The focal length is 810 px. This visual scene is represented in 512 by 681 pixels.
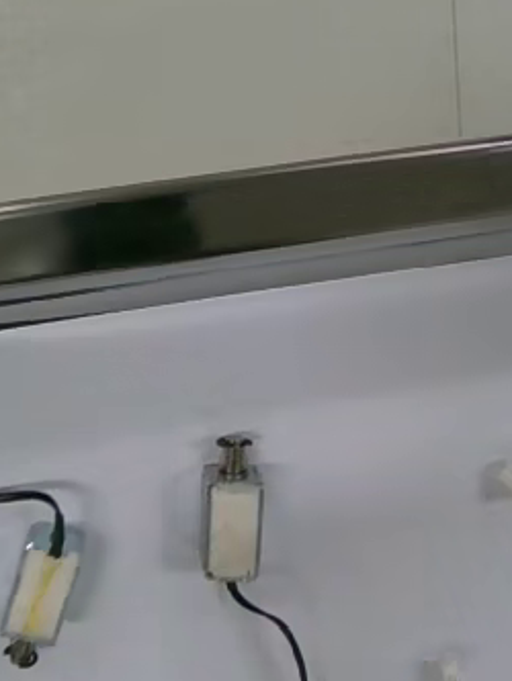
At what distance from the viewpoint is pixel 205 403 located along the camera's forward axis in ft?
0.518

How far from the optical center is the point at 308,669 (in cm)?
17.7

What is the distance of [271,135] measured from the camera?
0.494 ft

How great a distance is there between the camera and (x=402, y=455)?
16.9 cm

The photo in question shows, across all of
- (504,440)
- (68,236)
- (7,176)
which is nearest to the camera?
(68,236)

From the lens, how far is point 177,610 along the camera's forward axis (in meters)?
0.168

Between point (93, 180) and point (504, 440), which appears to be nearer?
point (93, 180)

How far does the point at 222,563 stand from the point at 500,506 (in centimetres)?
6.3

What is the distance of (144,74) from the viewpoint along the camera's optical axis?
0.144 meters

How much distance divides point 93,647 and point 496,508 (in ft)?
0.302

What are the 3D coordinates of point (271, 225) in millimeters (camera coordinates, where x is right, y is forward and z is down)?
(2, 124, -17)

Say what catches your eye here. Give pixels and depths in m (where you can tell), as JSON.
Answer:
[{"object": "white liner", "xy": [384, 401], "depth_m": 0.165}, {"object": "black cable", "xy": [306, 679]}]

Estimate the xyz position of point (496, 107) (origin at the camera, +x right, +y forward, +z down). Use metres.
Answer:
(0.046, 0.157, -0.045)

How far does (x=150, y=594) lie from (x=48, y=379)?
5.1 cm

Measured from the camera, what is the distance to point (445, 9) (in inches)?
5.94

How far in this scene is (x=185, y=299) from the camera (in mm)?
151

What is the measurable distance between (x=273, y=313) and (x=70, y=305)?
3.8cm

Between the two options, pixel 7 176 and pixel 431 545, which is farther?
pixel 431 545
